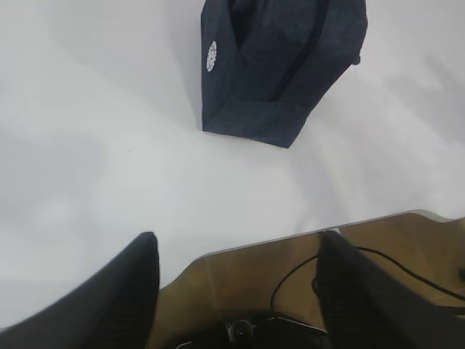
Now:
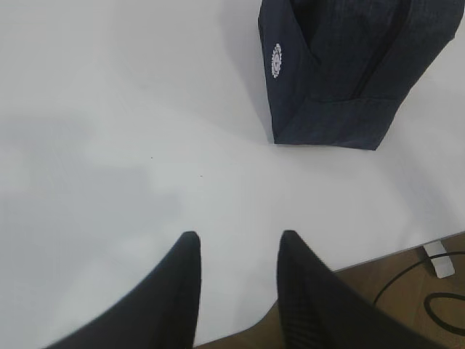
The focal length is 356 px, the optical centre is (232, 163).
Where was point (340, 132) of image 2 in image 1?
[259, 129]
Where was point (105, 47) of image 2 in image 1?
[45, 14]
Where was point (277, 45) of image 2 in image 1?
[213, 42]
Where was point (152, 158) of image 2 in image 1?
[82, 129]
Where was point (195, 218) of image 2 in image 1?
[120, 191]
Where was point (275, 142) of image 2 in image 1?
[203, 129]
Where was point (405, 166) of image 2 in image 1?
[309, 165]
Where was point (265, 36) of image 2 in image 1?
[204, 32]
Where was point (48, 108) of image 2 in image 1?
out of view
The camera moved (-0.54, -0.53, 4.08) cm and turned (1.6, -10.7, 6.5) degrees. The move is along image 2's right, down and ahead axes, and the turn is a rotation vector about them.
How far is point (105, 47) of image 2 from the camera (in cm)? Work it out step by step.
Match in image 1: (45, 14)
Lens distortion: small
Without the rotation = (45, 14) rotated by (-1.6, 10.7, -6.5) degrees = (111, 53)
Shift in x = 111 - 105 = 6 px, too small to triangulate
Estimated depth ~ 45.2 cm
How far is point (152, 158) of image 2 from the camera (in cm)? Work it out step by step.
Match in image 1: (82, 129)
Lens distortion: small
Without the rotation = (82, 129) rotated by (-1.6, 10.7, -6.5) degrees = (153, 153)
Shift in y = 153 - 158 = -5 px, too small to triangulate
Estimated depth ~ 38.4 cm
